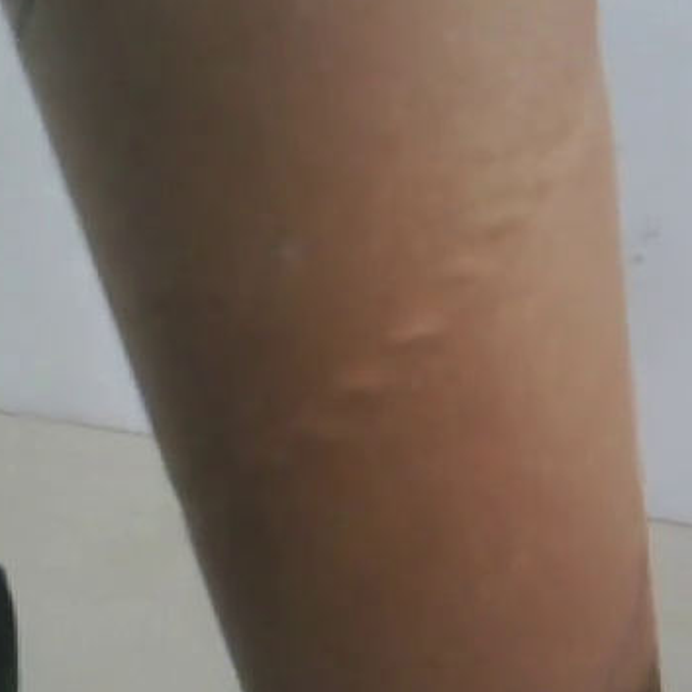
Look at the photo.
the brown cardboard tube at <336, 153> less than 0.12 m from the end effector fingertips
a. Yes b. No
a. Yes
